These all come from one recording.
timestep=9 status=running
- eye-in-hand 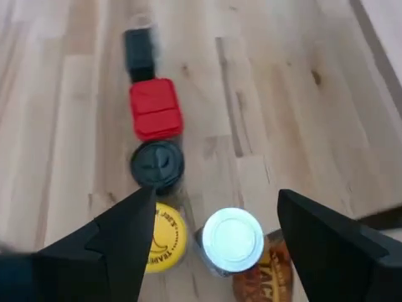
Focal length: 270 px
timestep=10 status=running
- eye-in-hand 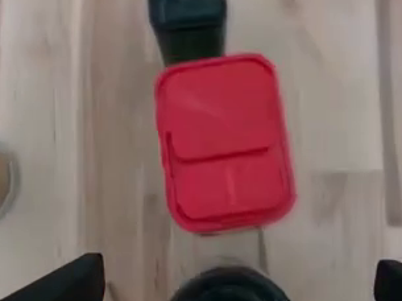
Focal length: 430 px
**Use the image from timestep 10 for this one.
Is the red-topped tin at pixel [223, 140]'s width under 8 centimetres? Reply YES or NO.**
YES

